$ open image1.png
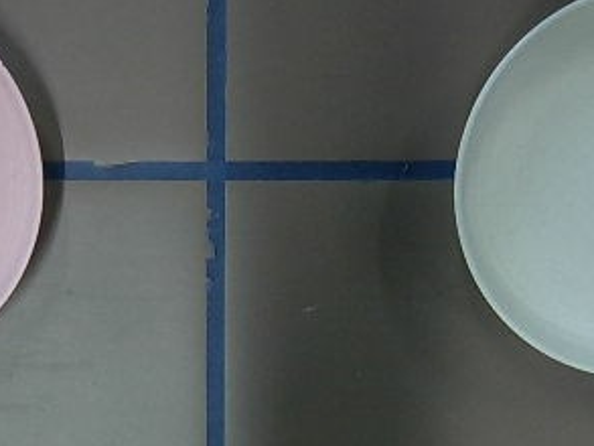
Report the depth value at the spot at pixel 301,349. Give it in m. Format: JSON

{"estimate_m": 0.514}

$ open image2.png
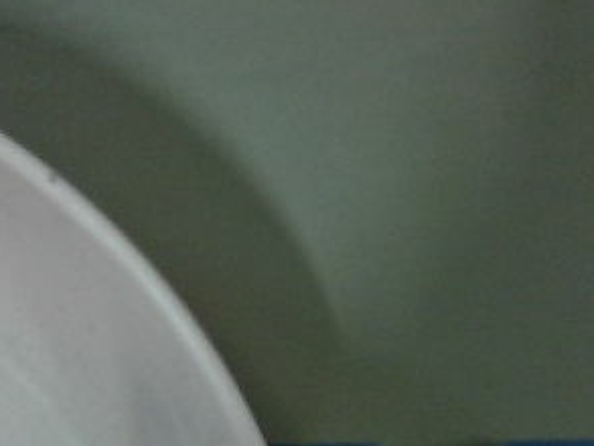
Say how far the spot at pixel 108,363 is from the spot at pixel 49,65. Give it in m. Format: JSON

{"estimate_m": 0.052}

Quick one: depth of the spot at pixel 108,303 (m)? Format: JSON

{"estimate_m": 0.150}

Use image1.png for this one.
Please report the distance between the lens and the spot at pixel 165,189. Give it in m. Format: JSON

{"estimate_m": 0.502}

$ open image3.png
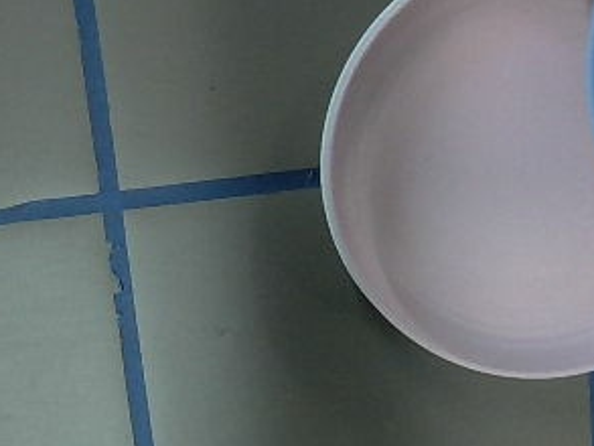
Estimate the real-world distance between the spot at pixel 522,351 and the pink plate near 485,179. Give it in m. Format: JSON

{"estimate_m": 0.088}

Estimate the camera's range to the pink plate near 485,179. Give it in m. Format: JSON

{"estimate_m": 0.482}

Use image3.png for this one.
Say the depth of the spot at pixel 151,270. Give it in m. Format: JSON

{"estimate_m": 0.478}

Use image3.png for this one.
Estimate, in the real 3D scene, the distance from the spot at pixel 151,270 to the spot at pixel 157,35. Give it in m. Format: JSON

{"estimate_m": 0.116}

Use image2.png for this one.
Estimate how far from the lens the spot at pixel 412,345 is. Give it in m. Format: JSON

{"estimate_m": 0.170}

